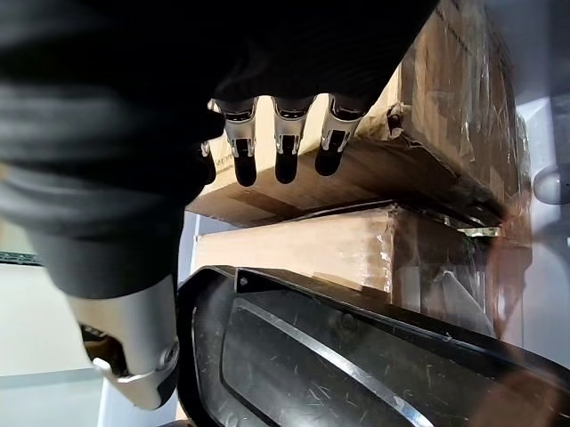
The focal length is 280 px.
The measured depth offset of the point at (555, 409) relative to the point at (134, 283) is 4.8 centimetres.
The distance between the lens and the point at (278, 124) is 13.7 centimetres.
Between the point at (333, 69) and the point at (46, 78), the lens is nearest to the point at (46, 78).
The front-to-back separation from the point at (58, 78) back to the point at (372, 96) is 4.9 centimetres.
